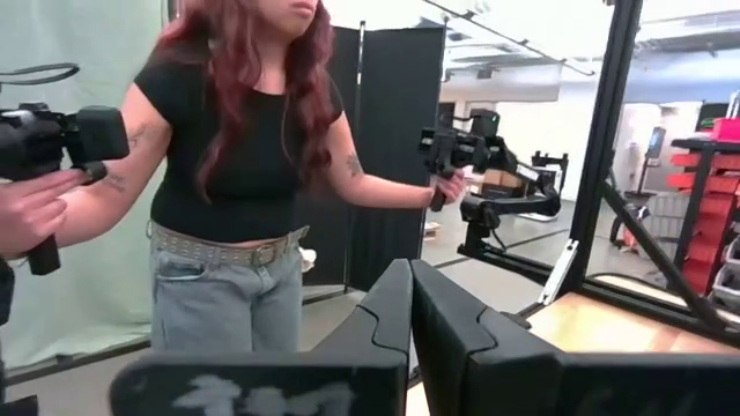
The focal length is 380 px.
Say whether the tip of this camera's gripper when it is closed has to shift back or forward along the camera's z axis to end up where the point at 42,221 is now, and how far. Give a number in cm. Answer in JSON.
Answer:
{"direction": "forward", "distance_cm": 26.7}

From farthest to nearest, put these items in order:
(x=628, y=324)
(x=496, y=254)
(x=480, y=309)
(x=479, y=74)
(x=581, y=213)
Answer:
1. (x=479, y=74)
2. (x=496, y=254)
3. (x=581, y=213)
4. (x=628, y=324)
5. (x=480, y=309)

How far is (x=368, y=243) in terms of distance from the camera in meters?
2.704

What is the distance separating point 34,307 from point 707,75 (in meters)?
6.244

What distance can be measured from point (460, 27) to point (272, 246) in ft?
15.278

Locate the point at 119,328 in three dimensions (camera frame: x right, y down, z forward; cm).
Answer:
(-124.6, 58.2, 182.8)

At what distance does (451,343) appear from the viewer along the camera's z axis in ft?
0.217

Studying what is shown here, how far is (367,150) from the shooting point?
8.176 feet

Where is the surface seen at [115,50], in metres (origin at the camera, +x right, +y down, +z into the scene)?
(-1.147, -0.721, 1.651)

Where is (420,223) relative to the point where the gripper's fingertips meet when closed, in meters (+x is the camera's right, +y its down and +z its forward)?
(0.303, 0.061, 2.293)

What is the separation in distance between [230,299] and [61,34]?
1595 mm

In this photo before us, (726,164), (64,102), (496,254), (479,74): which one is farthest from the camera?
(479,74)

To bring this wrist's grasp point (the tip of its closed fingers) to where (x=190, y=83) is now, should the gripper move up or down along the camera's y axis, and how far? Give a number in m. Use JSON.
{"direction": "up", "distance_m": 0.226}

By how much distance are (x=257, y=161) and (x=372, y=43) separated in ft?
6.254

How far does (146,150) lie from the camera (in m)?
0.575

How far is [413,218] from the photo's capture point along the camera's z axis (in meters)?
2.426

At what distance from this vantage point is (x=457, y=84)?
5.033 metres

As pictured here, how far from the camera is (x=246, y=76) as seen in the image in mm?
640

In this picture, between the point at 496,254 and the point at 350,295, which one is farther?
the point at 350,295

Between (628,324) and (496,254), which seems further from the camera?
(496,254)

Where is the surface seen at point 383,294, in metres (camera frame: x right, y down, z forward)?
(0.003, 0.018, 0.080)

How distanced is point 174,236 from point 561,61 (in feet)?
16.389

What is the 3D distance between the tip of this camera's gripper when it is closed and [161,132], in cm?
61.8

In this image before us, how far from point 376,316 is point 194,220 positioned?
2.236 feet

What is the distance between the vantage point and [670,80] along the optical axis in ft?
14.504

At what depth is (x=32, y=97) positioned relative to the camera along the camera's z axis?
1.503 m

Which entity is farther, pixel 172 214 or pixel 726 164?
pixel 726 164
